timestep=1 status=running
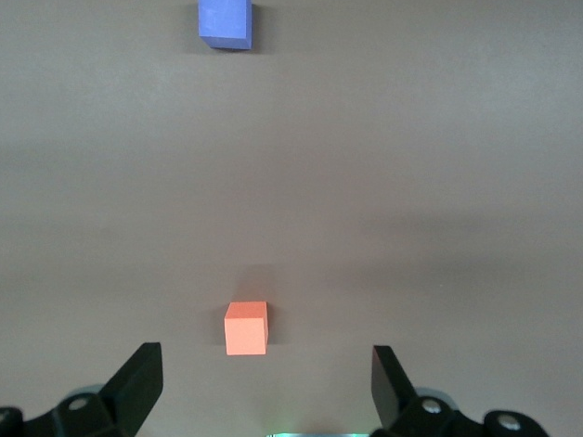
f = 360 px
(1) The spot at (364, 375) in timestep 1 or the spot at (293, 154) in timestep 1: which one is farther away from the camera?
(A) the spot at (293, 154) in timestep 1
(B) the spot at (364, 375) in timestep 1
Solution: (B)
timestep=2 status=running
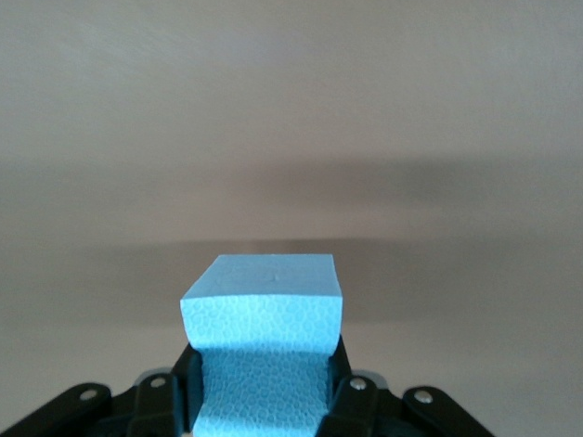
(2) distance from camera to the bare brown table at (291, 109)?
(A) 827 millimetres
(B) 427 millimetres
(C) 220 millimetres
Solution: (C)
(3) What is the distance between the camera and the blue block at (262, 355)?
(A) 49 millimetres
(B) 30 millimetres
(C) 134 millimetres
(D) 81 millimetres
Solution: (C)
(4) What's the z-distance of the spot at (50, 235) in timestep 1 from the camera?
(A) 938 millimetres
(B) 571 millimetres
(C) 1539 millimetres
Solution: (B)
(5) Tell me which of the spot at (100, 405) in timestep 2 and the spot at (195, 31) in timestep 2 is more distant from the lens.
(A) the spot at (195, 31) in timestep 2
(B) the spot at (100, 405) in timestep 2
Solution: (A)
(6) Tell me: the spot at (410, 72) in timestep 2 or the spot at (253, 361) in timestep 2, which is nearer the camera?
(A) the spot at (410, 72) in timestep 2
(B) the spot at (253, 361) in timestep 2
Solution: (B)
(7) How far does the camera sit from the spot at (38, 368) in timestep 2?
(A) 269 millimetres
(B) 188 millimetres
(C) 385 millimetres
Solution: (A)
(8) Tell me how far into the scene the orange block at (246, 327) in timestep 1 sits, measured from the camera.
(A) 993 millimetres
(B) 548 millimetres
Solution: (B)
